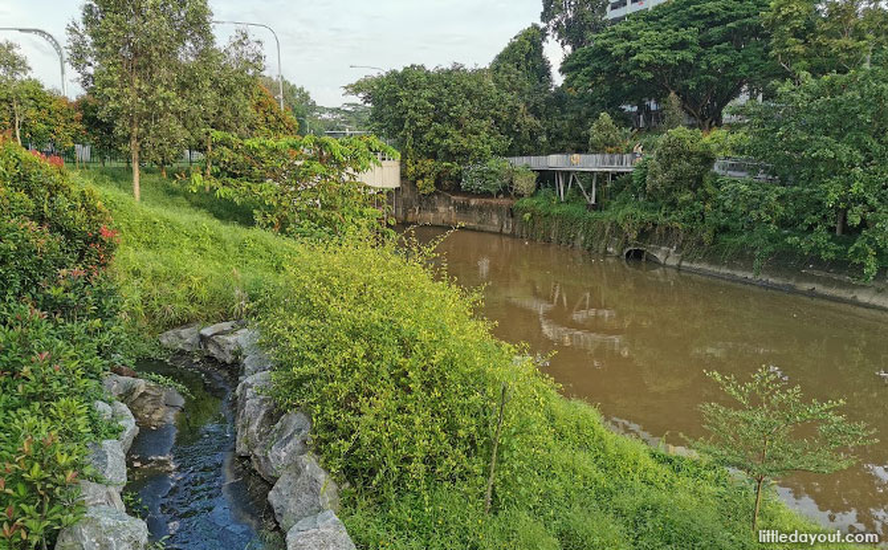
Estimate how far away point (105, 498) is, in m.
4.578
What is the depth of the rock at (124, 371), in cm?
773.8
